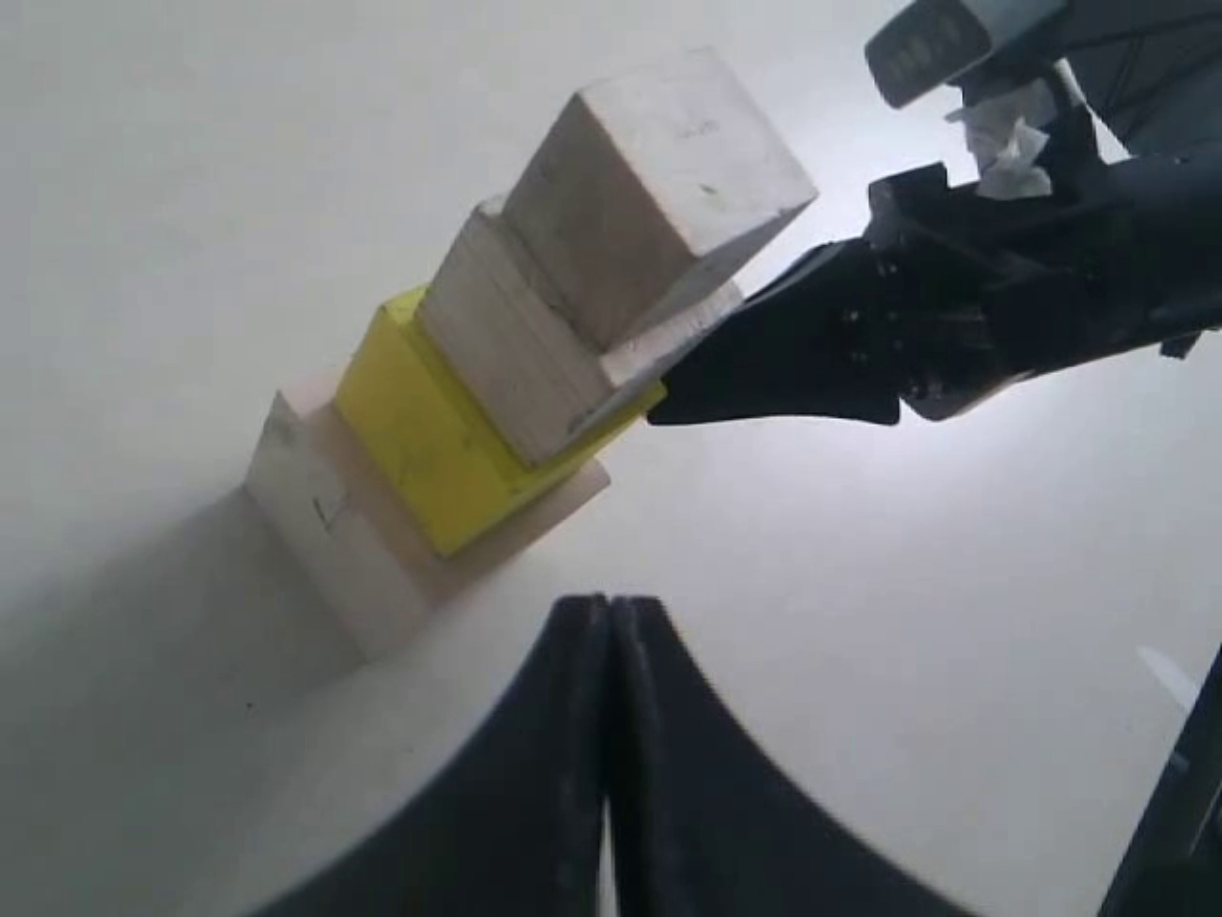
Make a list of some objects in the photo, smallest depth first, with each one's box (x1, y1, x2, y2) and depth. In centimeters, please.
wooden block: [504, 50, 817, 350]; 16.8 cm
wooden block: [420, 201, 743, 464]; 21.0 cm
yellow block: [334, 288, 664, 556]; 24.7 cm
wooden block: [246, 374, 609, 659]; 28.9 cm

